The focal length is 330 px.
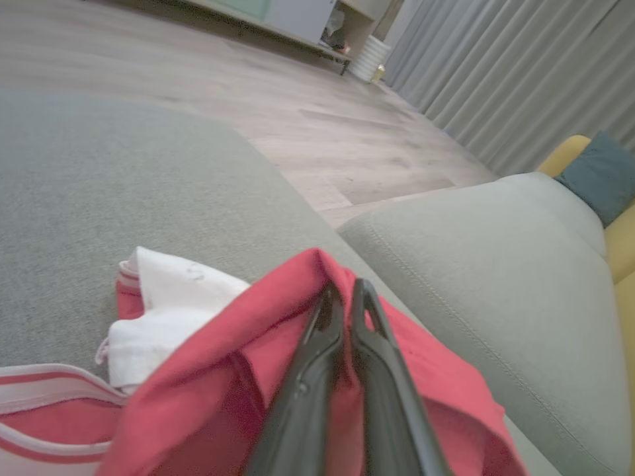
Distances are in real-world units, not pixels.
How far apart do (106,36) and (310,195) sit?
1.053m

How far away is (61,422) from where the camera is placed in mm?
144

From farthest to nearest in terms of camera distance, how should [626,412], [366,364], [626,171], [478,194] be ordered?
[626,171] → [478,194] → [626,412] → [366,364]

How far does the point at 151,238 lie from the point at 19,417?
0.137 metres

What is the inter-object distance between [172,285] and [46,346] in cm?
7.3

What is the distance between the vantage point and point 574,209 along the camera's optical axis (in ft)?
4.954

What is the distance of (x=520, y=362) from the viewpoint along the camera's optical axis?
0.411 metres

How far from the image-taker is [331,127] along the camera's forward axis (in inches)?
72.25

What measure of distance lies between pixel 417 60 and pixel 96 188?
397.6cm

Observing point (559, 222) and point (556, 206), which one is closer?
point (559, 222)

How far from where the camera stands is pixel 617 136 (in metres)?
2.531

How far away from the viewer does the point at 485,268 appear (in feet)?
1.710

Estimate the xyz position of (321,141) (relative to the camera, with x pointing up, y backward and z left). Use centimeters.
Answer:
(46.4, -161.5, -2.0)

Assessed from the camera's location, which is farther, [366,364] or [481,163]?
[481,163]

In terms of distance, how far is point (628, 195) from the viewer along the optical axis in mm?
1874

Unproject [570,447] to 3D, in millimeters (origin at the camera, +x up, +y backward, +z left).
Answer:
(-268, -363, -324)

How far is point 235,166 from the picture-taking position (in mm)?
403

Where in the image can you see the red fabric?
[238, 370]
